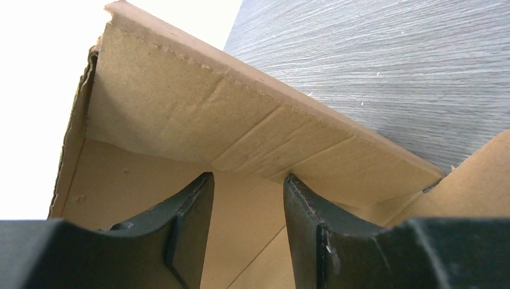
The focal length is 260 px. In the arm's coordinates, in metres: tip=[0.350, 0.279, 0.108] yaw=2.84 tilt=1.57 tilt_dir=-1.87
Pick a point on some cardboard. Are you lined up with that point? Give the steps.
Cardboard: at (181, 114)
Going straight down, the gripper lands at: (246, 179)
Gap right in the image ≈ 0.029 m (measured parallel to the ground, though from here the point appears left of the landing spot)
Gap up in the image ≈ -0.002 m
Image right, in the arm's axes = (cos(yaw), sin(yaw)) = (cos(2.84), sin(2.84)) = (-0.955, 0.297)
Image up, in the arm's axes = (-sin(yaw), cos(yaw)) = (-0.297, -0.955)
Move = gap right × image right + gap up × image up = 0.029 × (-0.955, 0.297) + (-0.002) × (-0.297, -0.955) = (-0.027, 0.011) m
Goal = tip + move = (0.350, 0.279) + (-0.027, 0.011) = (0.323, 0.290) m
Length of the move = √((-0.027)² + 0.011²) = 0.029 m
Lined up (within 0.02 m)? 0.029 ≥ 0.02, so no
